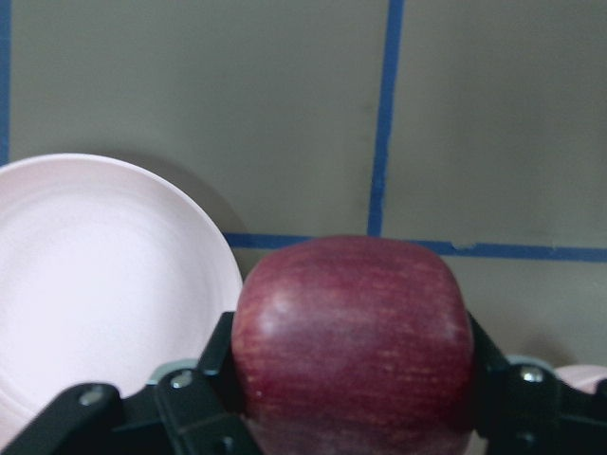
Between the spot at 123,183 and the spot at 408,273, what's closest to the camera?
Answer:
The spot at 408,273
For this image, determine the depth of the spot at 313,211. Spell it out.
Answer:
Twelve inches
depth from camera for the spot at 290,189
Spell it out.
Answer:
Twelve inches
distance camera the spot at 339,293
Spell it out.
Answer:
Five inches
How far from the spot at 123,183 is the spot at 323,154? Spell it out.
Answer:
Five inches
Depth to the spot at 323,154, please. Spell it out.
Answer:
Twelve inches
Depth reading at the spot at 97,191? Spell it out.
Answer:
Eleven inches
How far is it from the spot at 97,191 over to the spot at 313,211? Spell it out.
Answer:
Five inches
